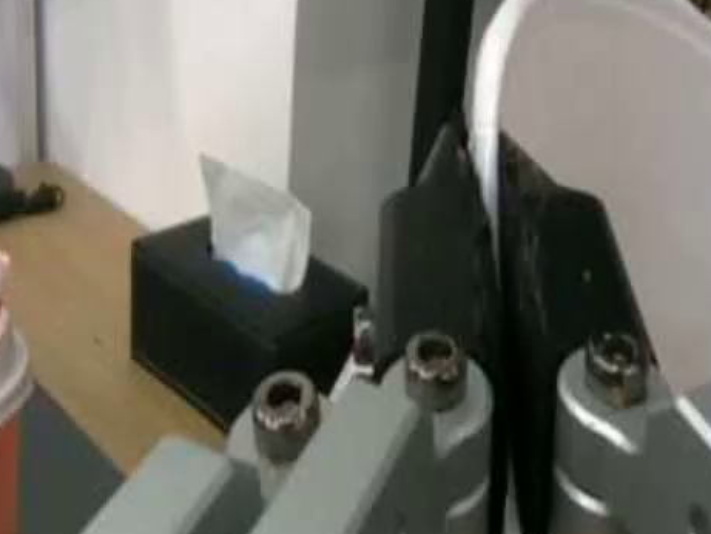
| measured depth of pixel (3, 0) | 44.1 inches |
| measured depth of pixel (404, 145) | 36.0 inches |
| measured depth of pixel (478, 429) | 3.5 inches |
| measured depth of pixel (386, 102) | 34.4 inches |
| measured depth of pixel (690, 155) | 8.2 inches |
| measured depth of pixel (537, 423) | 3.8 inches |
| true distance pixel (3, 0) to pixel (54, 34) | 3.5 inches |
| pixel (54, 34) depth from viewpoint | 43.7 inches |
